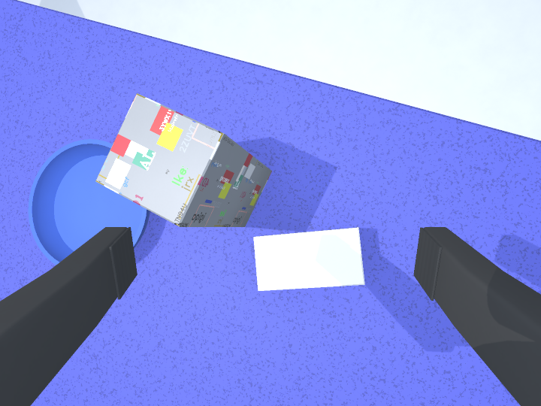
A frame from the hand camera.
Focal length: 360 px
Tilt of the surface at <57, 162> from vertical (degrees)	18
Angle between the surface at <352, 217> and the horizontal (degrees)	0
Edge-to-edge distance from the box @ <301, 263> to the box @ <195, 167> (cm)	1.6
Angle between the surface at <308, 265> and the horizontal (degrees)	0
